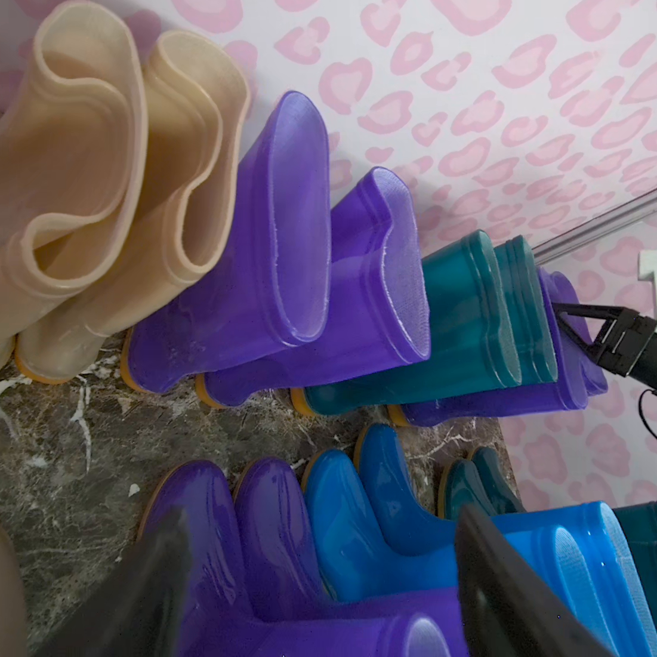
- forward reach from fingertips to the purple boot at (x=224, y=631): 9.6 cm
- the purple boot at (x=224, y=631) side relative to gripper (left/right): Left
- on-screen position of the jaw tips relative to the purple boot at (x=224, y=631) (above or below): Above
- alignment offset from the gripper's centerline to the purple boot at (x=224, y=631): Left by 7.1 cm and down by 24.8 cm
